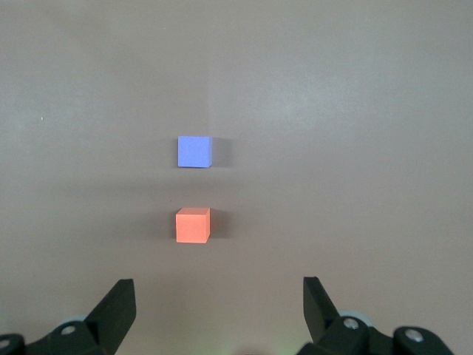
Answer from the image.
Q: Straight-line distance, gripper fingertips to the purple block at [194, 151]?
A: 42 centimeters
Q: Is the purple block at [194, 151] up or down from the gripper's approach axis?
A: Up
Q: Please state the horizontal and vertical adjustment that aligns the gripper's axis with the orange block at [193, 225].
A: Left: 8 centimeters, then down: 8 centimeters
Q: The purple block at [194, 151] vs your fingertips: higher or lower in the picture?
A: Higher
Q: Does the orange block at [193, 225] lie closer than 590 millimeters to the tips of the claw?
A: Yes
